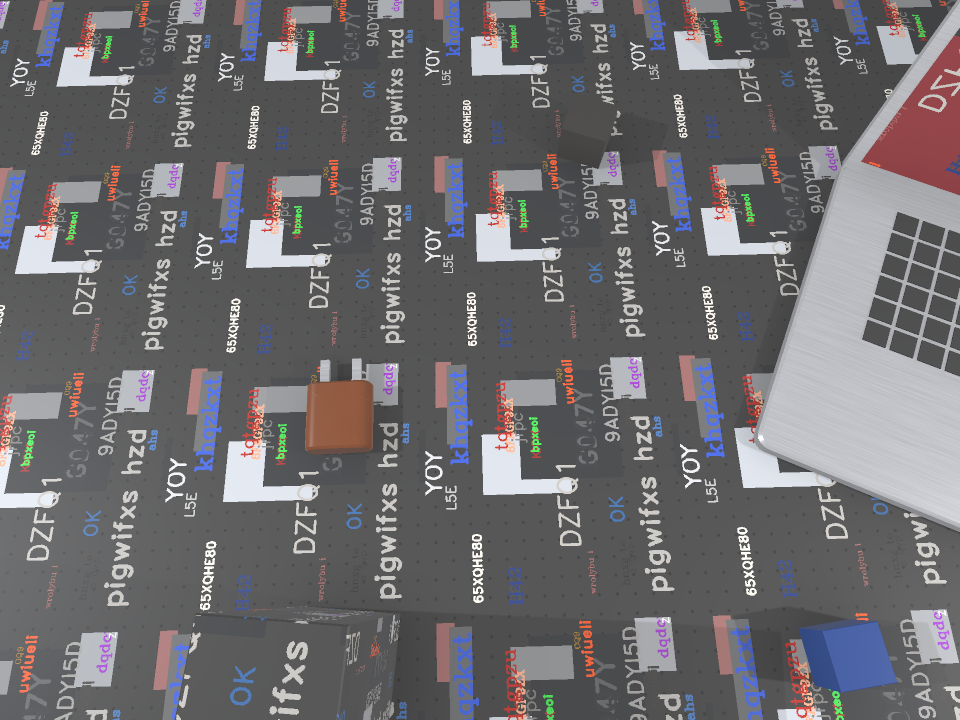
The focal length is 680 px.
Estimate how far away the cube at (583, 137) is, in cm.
49.5
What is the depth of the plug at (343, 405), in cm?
45.0
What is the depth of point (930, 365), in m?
0.466
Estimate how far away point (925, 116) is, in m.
0.466
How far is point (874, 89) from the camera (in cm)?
55.7
